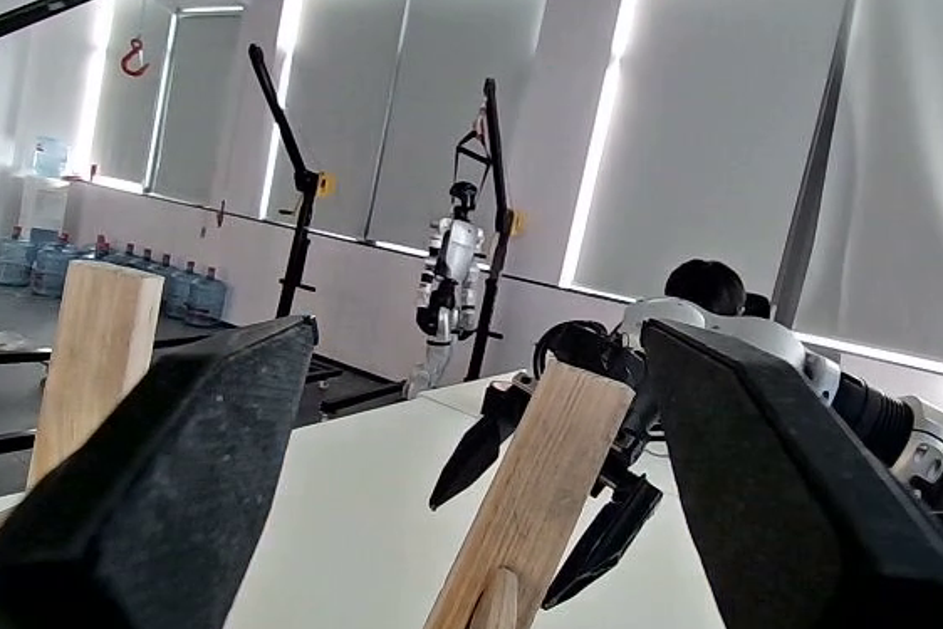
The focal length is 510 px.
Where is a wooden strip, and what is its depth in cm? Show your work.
Position in the image: (532, 504)
Edge pixels: (484, 502), (567, 542)
Apparent size = √((567 − 484)² + (542 − 502)²) = 92 px
True size ≈ 3.1 cm
Distance = focal length × true size ÷ apparent size = 510 × 3.1 ÷ 92 = 17.2 cm
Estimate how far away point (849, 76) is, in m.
1.99
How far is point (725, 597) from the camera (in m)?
0.07
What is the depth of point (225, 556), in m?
0.07
